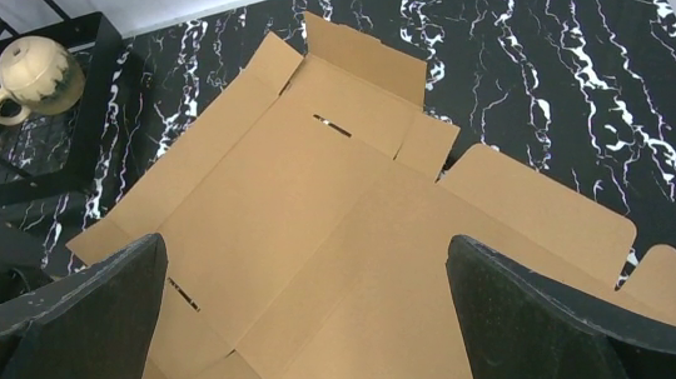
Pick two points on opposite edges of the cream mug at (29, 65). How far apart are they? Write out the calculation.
Physical size ≈ 10.3 cm
Edges: (22, 37), (41, 112)
Apparent size = √((41 − 22)² + (112 − 37)²) = 77 px
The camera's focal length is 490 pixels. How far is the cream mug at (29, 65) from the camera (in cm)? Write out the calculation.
Depth = focal length × physical size ÷ apparent size = 490 × 10.3 ÷ 77 = 65.5 cm
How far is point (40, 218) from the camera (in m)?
0.658
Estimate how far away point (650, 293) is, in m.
0.400
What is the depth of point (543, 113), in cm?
50.5
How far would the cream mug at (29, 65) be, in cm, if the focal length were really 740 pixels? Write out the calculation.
Depth = focal length × physical size ÷ apparent size = 740 × 10.3 ÷ 77 = 99.0 cm
